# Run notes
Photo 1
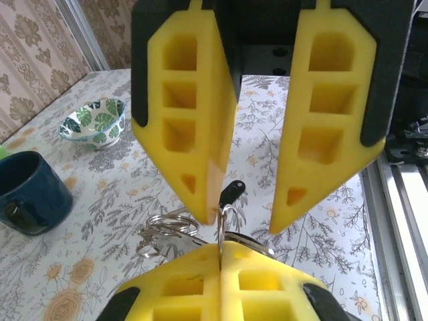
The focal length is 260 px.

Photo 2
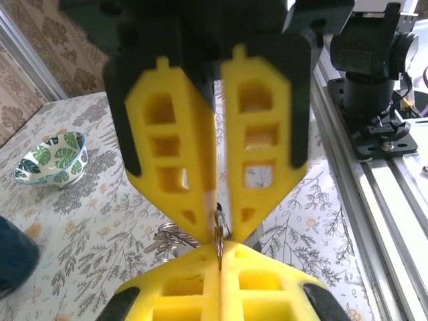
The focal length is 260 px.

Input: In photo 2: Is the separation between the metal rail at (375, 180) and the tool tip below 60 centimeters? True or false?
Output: true
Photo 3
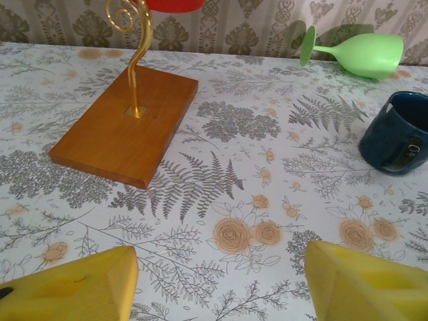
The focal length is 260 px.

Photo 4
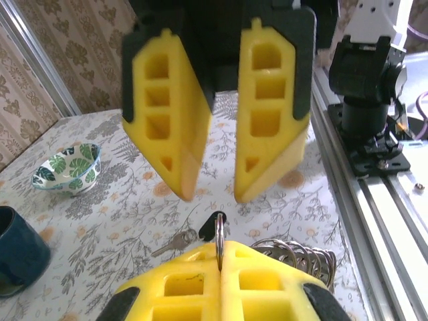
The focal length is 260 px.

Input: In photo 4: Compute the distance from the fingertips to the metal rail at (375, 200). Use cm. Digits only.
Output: 30.6
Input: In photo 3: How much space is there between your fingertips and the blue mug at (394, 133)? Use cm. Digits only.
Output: 32.9
